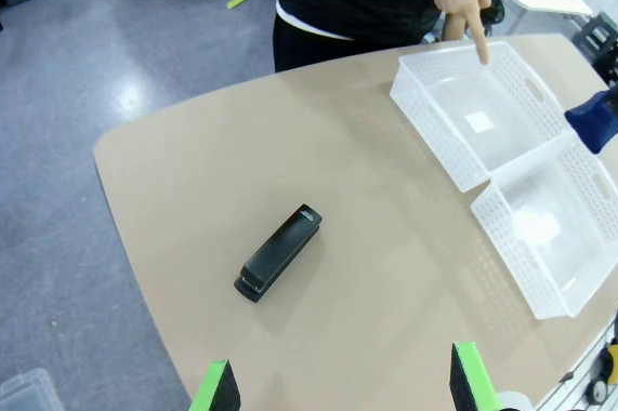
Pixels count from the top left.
**Quick one: depth of the stapler? No need to be exact.**
16 inches or so.

**width check, the stapler vs 3 inches: is it wider
Write 1 for yes and 0 for no.**
0

**How far apart, point to point, are the stapler seen at (279,252) and the baskets seen at (424,103)? No need to be exact.**
It's about 12 inches.

**how big is the stapler lengthwise
No need to be exact.**
around 5 inches

